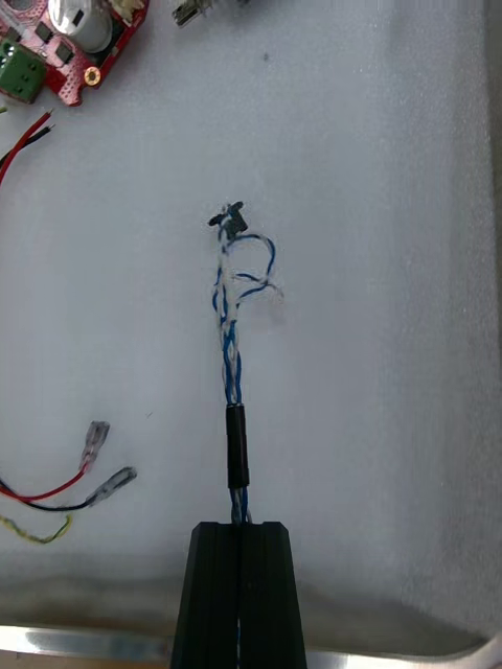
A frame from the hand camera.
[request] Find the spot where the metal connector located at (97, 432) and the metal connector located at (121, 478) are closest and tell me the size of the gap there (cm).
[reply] 0.8 cm
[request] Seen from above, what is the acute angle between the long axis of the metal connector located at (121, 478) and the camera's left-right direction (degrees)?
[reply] 37 deg
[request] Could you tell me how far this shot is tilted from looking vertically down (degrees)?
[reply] 7 deg
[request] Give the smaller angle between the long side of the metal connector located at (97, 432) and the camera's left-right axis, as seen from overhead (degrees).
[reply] 65 deg
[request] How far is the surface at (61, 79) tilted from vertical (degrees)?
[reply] 81 deg
